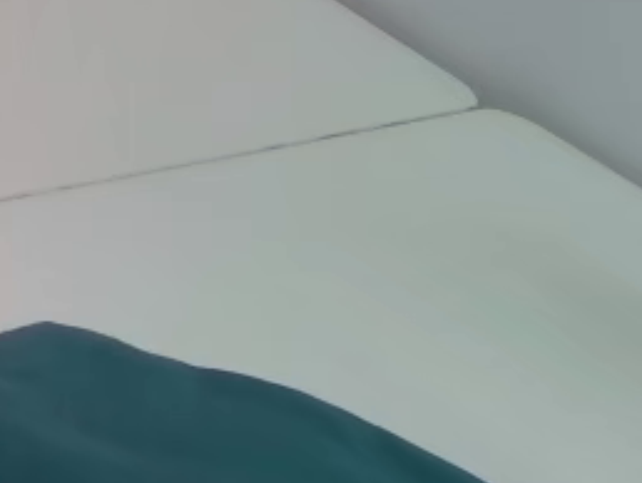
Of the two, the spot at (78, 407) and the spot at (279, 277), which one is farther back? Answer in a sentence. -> The farther one is the spot at (279, 277).
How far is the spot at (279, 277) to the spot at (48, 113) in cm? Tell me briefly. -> Somewhere around 12.0 cm.
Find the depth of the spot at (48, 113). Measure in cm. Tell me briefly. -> Roughly 61.4 cm from the viewpoint.
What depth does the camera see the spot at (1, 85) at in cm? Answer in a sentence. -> Its depth is about 62.1 cm.
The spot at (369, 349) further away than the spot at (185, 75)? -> No.
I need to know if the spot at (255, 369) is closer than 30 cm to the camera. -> No.
